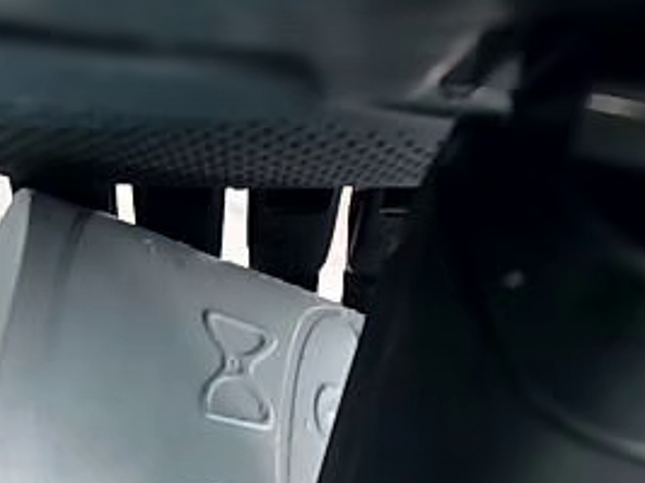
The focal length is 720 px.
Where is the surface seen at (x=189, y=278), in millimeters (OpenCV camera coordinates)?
(-18, 5, 101)

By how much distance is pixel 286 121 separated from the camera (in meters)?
0.069

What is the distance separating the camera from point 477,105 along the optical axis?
5.4 centimetres

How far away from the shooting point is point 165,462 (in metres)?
0.085

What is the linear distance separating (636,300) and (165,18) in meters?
0.033

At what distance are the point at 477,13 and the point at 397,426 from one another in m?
0.026

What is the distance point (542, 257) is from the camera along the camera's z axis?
0.044m

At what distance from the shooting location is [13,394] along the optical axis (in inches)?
3.15

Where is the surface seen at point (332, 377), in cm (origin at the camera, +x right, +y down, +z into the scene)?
(0.2, 1.9, 10.0)

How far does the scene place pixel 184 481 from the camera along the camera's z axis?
8.5 centimetres

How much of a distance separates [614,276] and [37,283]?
6.9cm

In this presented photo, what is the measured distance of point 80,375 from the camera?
0.278 feet

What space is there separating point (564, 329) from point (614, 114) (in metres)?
0.013

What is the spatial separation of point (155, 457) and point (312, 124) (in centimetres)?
4.4

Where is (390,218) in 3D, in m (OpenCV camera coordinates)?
(0.010, -0.003, 0.110)

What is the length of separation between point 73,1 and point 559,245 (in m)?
0.032

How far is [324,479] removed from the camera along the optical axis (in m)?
0.058

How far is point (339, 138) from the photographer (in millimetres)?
72
